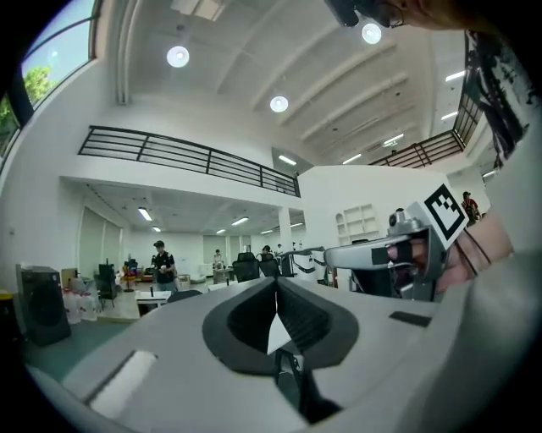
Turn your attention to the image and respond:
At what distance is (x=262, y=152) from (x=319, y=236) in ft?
11.181

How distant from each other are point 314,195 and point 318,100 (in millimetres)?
3965

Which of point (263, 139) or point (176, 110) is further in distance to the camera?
point (263, 139)

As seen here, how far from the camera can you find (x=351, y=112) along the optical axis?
4181 mm

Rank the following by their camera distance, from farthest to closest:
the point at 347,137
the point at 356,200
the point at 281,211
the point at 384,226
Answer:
the point at 347,137 > the point at 281,211 > the point at 356,200 > the point at 384,226

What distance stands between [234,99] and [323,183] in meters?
4.648

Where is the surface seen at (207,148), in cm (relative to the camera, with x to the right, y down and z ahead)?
(-164.6, -168.3, 283.5)

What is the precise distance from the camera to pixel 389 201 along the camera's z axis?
7.837 feet

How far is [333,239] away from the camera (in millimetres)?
3334

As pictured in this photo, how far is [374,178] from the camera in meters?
2.665

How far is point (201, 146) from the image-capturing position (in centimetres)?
274.5

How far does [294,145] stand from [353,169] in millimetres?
3345

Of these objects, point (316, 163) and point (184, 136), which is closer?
point (184, 136)

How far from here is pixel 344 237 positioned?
10.024 feet

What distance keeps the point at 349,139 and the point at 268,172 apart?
5.189 metres

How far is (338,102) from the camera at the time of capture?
153.53 inches

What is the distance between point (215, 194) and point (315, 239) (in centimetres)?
311.3

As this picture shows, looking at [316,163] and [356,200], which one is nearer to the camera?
[356,200]

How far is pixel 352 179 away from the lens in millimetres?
3105

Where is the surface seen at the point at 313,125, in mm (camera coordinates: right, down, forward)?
(1917, -4196, 5163)

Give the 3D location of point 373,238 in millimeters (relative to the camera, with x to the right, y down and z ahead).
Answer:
(2358, 571, 2517)

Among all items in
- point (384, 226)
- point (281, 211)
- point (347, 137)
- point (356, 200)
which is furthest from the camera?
point (347, 137)

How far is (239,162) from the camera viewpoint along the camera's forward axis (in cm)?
354.0
